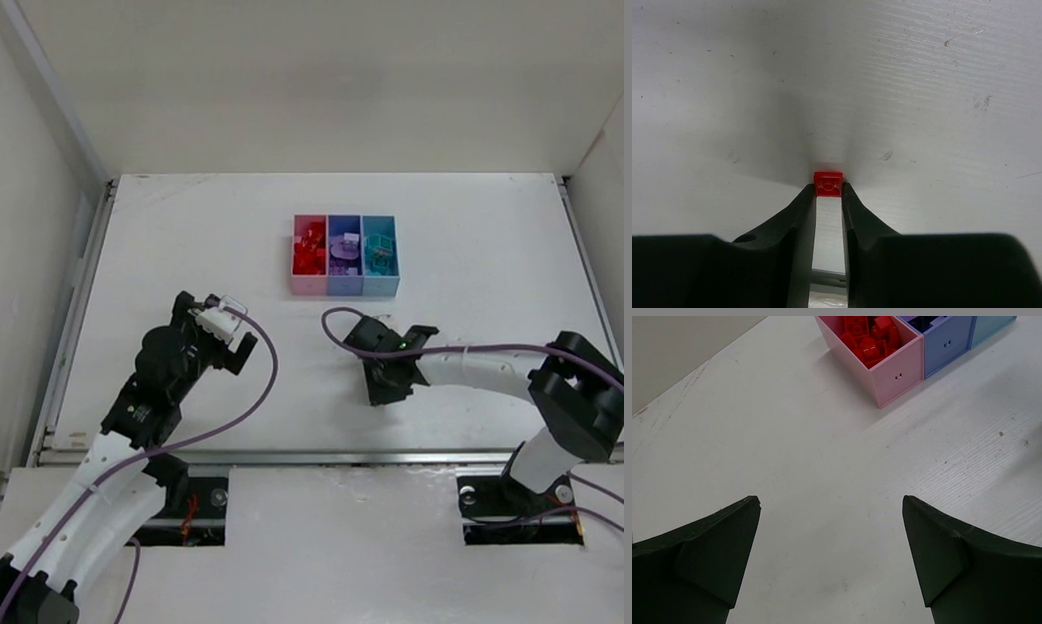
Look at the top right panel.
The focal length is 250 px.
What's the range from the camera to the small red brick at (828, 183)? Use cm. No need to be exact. 14
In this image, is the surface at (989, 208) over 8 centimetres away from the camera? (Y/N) Y
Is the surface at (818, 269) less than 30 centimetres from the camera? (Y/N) Y
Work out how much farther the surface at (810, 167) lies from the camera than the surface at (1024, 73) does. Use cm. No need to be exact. 4
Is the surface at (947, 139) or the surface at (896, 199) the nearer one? surface at (947, 139)
